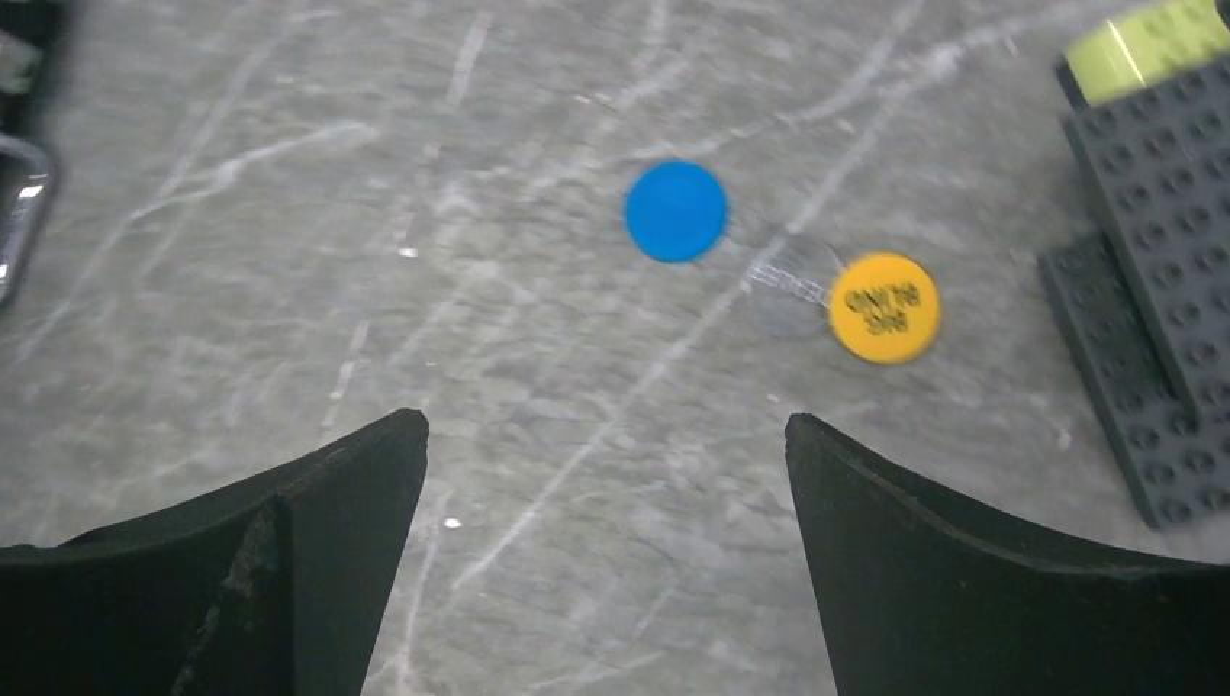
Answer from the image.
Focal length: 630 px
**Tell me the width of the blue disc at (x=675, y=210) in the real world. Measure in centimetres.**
~5.1 centimeters

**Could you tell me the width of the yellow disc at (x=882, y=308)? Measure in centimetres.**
~5.1 centimeters

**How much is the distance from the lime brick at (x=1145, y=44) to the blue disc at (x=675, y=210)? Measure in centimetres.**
~20.8 centimeters

